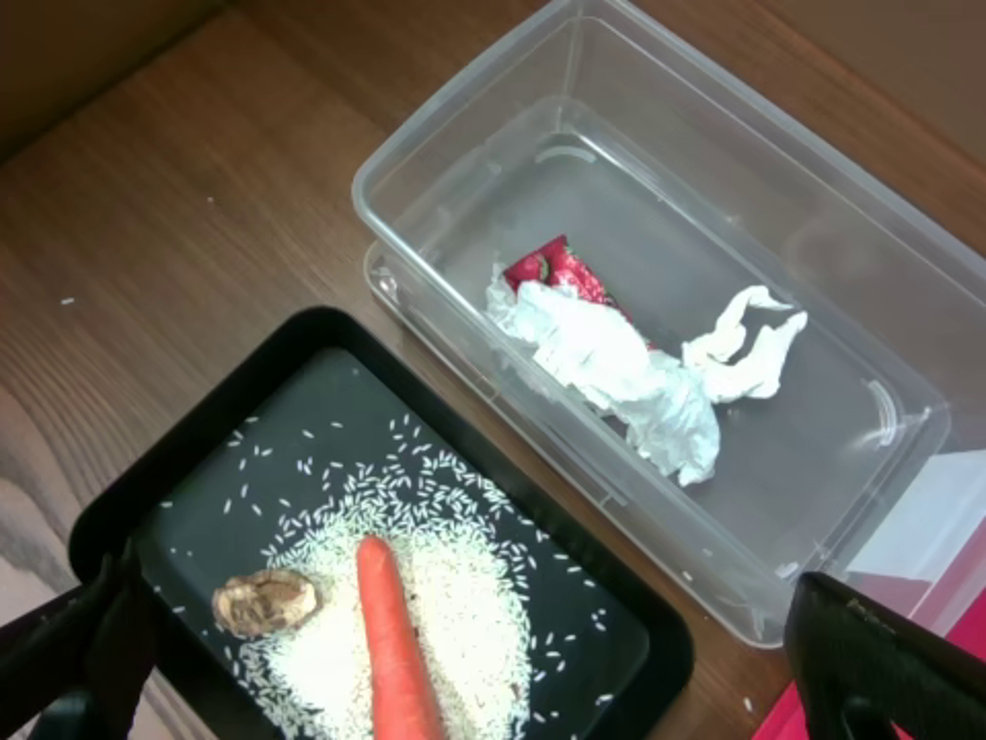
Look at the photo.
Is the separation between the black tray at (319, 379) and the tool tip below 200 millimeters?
no

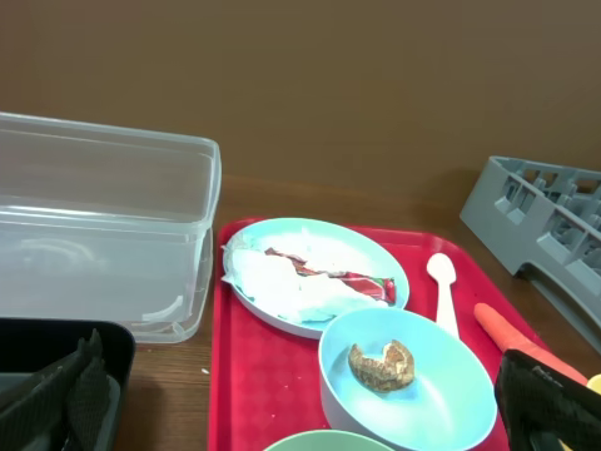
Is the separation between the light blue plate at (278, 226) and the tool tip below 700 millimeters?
yes

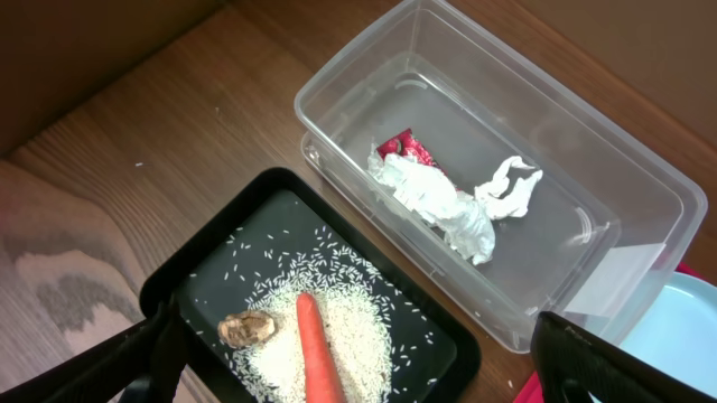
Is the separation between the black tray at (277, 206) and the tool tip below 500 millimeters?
yes

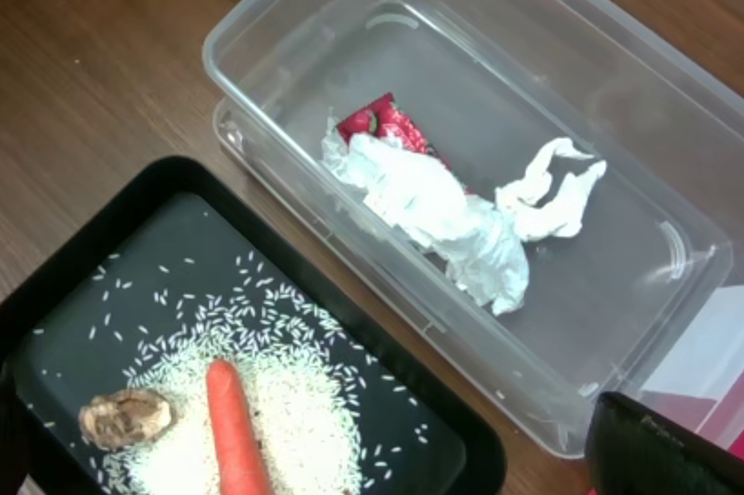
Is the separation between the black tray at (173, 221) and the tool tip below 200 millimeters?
no

